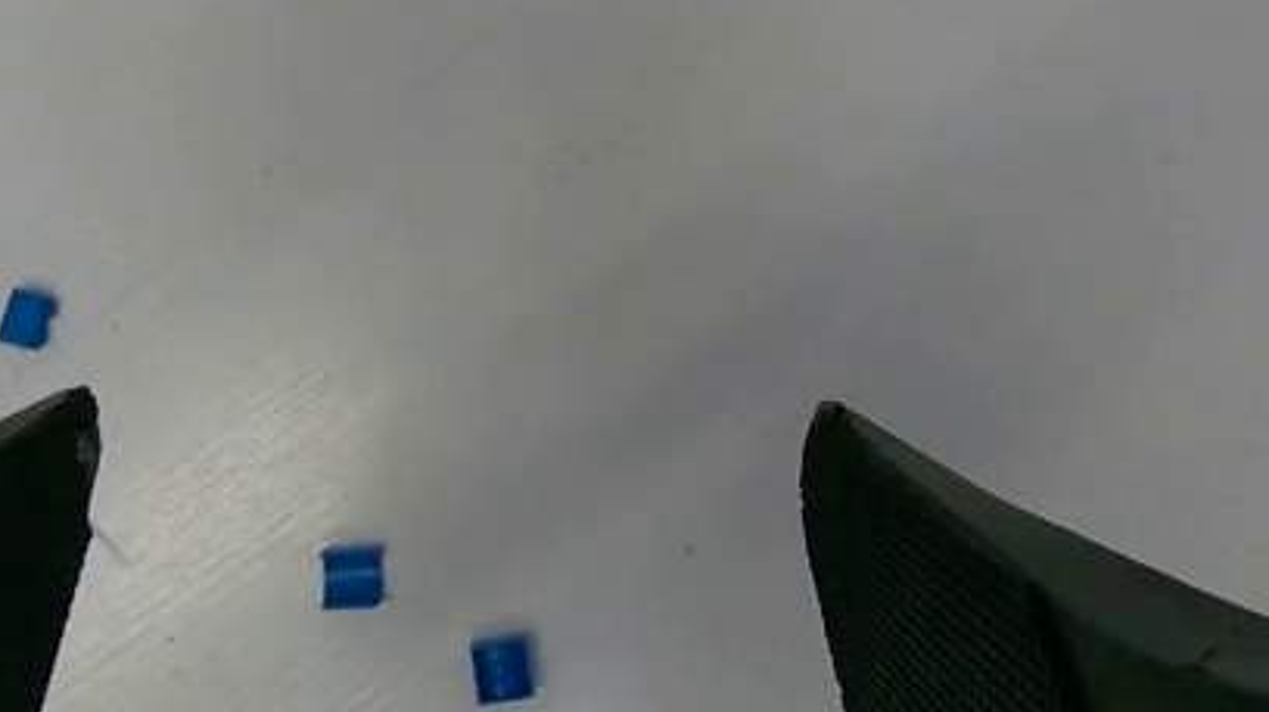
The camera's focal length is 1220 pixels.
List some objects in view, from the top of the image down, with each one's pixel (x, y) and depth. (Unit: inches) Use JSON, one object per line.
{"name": "small blue cube", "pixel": [353, 576], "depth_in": 13.0}
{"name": "small blue cube", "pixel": [502, 666], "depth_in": 12.8}

